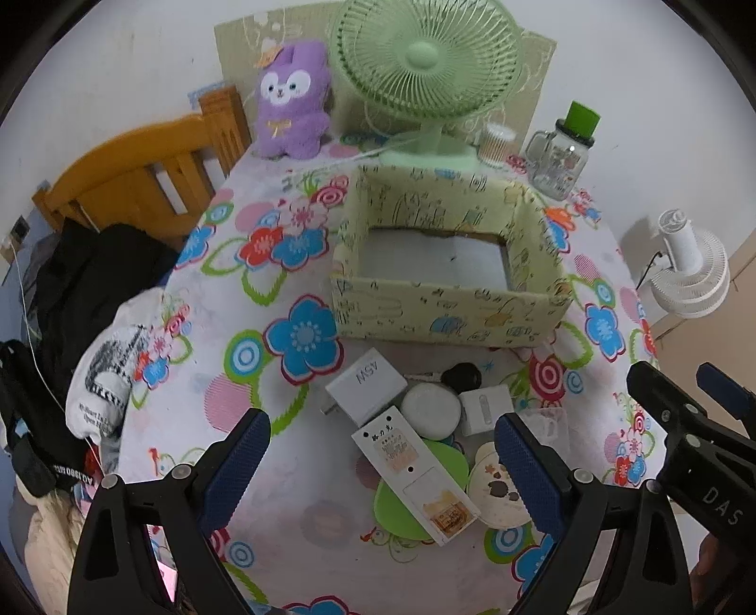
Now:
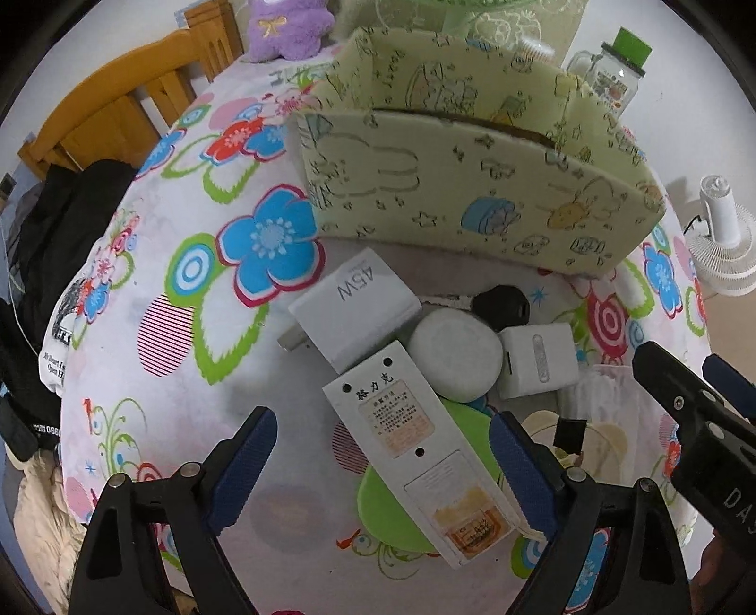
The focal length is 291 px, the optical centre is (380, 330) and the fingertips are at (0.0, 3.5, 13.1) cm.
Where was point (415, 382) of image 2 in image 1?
[405, 429]
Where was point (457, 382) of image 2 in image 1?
[431, 428]
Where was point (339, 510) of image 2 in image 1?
[362, 514]
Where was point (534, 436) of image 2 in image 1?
[485, 459]
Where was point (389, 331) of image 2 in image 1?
[389, 400]
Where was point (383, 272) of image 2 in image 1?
[383, 365]
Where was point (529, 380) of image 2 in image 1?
[478, 423]
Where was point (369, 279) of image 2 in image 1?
[375, 369]
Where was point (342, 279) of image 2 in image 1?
[358, 370]
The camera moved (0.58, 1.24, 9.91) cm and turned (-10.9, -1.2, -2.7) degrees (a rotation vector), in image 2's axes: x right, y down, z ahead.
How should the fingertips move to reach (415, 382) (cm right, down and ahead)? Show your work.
In image 1: (405, 429)
Lens distortion: too large to triangulate
Depth ≈ 13.3 cm
Right of the camera = (x − centre x) × depth ÷ focal length = (415 − 380) × 13.3 ÷ 291 = 1.6 cm
Down from the camera = (y − centre y) × depth ÷ focal length = (382 − 330) × 13.3 ÷ 291 = 2.4 cm
From the fingertips = (right, down, depth) − fingertips = (1.6, 2.4, 13.3) − (0.0, 3.5, 13.1) = (1.6, -1.1, 0.2) cm
Would closing now pinch that exact spot? yes
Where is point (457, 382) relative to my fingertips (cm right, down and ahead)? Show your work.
In image 1: (431, 428)
Lens distortion: small
Corrected for the turn = (431, 428) rotated by (10.9, 1.2, 2.7) degrees = (432, 372)
Shift in x = 432 − 457 = -25 px
Pixels from centre = 432 − 380 = 52 px
Depth = (focal length × move right − pixels from centre × move ahead) ÷ shift = (291 × 0.58 − 52 × 9.91) ÷ (-25) = (168.78 − 515.32) ÷ (-25) = -346.54 ÷ (-25) = 13.9 cm
Right of the camera ≈ 3.8 cm
Down from the camera ≈ 2.6 cm
From the fingertips = (right, down, depth) − fingertips = (3.8, 2.6, 13.9) − (0.0, 3.5, 13.1) = (3.8, -0.9, 0.8) cm
Would closing now pinch that exact spot? maybe
